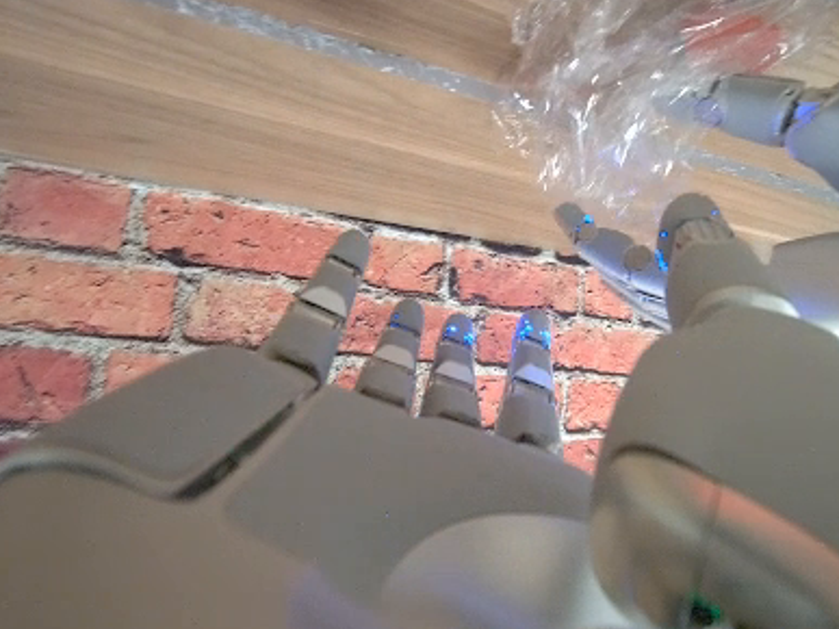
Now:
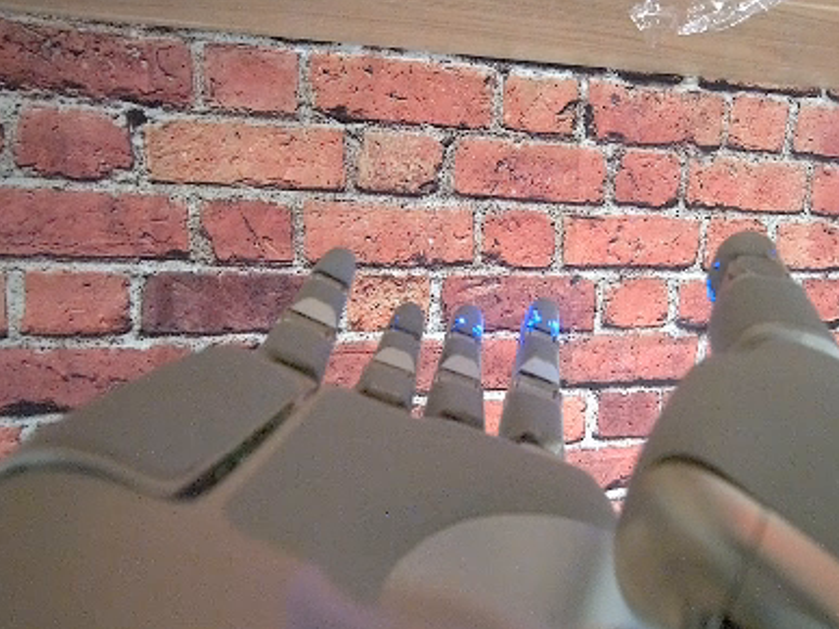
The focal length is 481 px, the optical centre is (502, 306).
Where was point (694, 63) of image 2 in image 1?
[550, 240]
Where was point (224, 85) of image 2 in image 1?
[25, 213]
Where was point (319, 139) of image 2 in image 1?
[144, 282]
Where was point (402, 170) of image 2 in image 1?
[244, 320]
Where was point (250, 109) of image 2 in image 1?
[56, 242]
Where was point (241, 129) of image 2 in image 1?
[39, 263]
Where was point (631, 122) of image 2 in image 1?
[494, 286]
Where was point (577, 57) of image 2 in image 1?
[442, 224]
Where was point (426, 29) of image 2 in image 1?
[283, 185]
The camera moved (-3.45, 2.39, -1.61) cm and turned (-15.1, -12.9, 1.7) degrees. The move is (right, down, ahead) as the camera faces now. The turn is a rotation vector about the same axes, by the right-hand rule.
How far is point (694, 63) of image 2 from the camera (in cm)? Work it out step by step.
Same point in image 1: (550, 240)
Lens distortion: small, but non-square pixels can throw off triangulation
Depth by eye ≈ 52.8 cm
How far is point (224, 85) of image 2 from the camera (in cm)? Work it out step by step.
Same point in image 1: (25, 213)
Lens distortion: small, but non-square pixels can throw off triangulation
Depth by eye ≈ 46.0 cm
